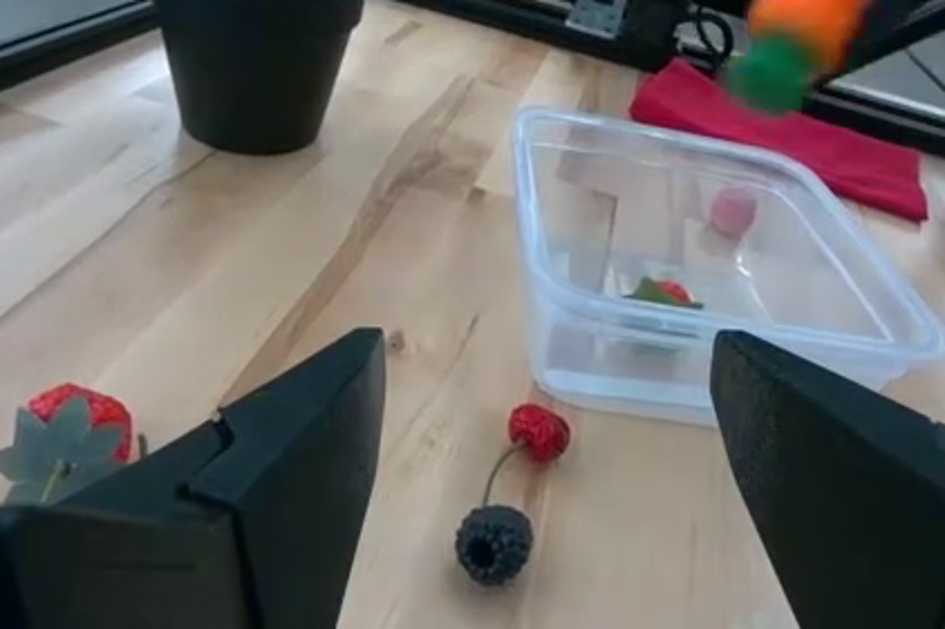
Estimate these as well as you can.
(1) From the camera's view, is it false that the potted plant is to the left of the gripper? Answer in JSON.
Solution: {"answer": "no"}
(2) Suppose someone nudged the orange carrot farther from the gripper. In the camera's view, would it shift left or right? Answer in JSON.
Solution: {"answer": "right"}
(3) If both were identical tools, which would look larger to this wrist camera, the dark berry or the potted plant? Answer in JSON.
Solution: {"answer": "the dark berry"}
(4) In an unmirrored copy of the camera image, which side of the potted plant would the dark berry appear on: left or right? Answer in JSON.
Solution: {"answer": "right"}
(5) A lid slides in horizontally and hides the orange carrot only after hiding the dark berry. From which side of the image does it enter: right or left? Answer in JSON.
Solution: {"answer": "left"}
(6) If a radar at the camera scanned the scene, which of the potted plant or the dark berry would give the longer echo delay? Answer in JSON.
Solution: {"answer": "the potted plant"}
